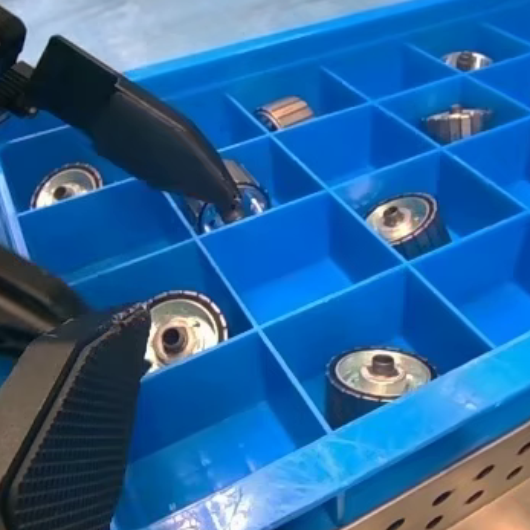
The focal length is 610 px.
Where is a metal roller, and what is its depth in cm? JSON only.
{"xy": [365, 376], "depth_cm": 19.0}
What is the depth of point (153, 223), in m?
0.270
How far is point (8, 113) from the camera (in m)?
0.194
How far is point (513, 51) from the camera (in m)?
0.357
